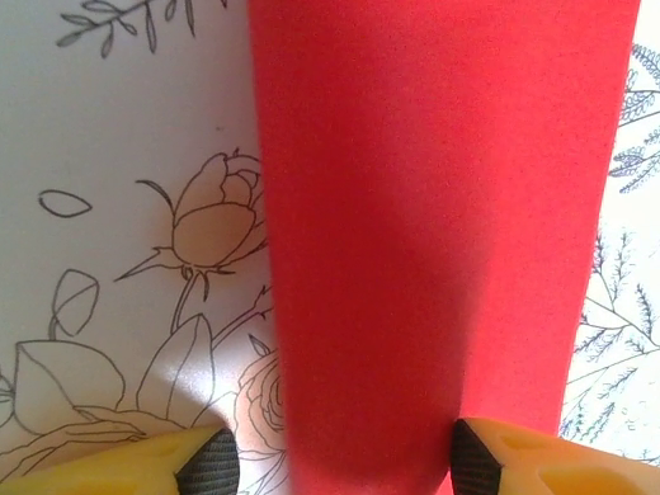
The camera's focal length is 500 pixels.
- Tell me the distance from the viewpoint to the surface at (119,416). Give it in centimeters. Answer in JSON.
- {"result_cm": 7.9}
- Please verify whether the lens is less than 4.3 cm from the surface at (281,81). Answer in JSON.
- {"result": false}
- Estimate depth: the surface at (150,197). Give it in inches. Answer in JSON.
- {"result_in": 2.8}
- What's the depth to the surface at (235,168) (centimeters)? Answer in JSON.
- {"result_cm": 7.5}
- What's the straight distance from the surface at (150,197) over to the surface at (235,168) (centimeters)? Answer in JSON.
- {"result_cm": 1.3}
